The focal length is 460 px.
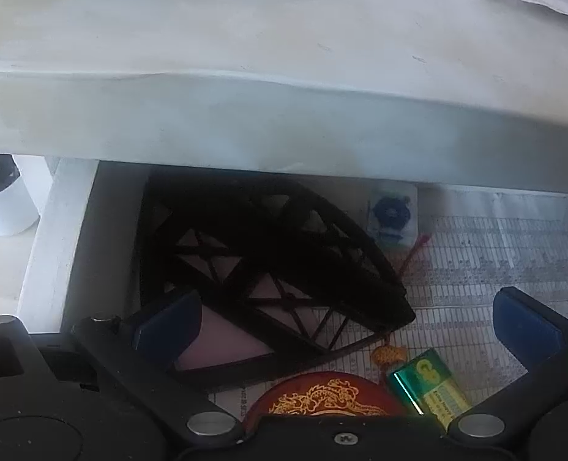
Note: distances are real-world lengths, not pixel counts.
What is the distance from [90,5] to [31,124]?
0.035m

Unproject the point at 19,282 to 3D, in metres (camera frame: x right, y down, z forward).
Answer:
(-0.141, 0.031, 0.214)

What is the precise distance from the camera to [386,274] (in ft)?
0.716

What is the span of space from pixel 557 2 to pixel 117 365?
18.8cm

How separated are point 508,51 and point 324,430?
4.53 inches

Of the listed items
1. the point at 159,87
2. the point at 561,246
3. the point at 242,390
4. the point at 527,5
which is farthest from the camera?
the point at 561,246

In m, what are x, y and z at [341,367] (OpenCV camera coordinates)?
(0.025, 0.063, 0.200)

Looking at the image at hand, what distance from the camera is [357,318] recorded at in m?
0.210

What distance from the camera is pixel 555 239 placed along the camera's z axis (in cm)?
26.0

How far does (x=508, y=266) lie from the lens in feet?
0.801

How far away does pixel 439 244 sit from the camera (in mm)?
246

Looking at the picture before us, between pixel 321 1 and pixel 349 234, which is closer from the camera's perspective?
pixel 321 1

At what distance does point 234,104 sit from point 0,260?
0.636ft

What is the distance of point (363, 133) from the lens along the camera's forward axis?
0.107m

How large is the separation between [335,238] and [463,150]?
0.386 feet

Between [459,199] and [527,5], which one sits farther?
[459,199]

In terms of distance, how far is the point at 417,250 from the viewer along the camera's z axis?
0.792 ft

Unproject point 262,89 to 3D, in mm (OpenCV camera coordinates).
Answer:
(-5, -31, 97)

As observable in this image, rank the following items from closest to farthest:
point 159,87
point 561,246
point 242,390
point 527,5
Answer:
point 159,87
point 527,5
point 242,390
point 561,246

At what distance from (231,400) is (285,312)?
1.89 inches

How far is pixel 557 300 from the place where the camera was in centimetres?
23.5

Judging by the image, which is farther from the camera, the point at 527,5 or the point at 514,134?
the point at 527,5

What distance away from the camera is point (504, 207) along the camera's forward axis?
0.267m
